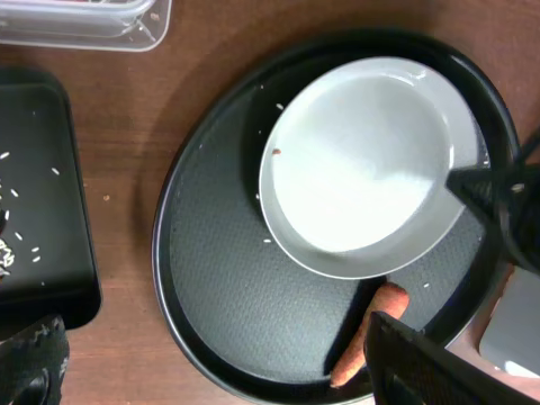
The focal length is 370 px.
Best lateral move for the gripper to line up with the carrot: right.
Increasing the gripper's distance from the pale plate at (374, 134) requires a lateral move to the left.
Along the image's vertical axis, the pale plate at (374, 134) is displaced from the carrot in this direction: up.
